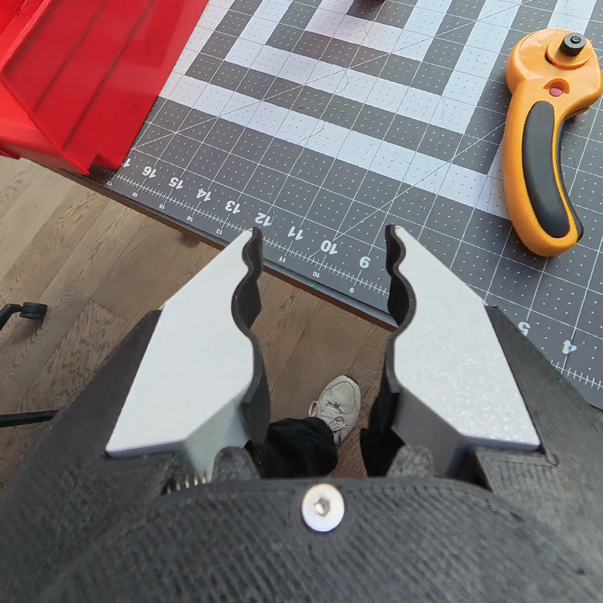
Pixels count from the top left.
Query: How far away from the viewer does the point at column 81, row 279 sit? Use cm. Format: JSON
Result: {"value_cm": 121.4}
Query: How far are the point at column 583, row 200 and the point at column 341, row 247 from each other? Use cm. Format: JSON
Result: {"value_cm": 15.8}
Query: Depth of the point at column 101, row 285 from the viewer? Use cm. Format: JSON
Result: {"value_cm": 119.7}
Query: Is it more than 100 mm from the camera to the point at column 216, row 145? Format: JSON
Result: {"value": true}
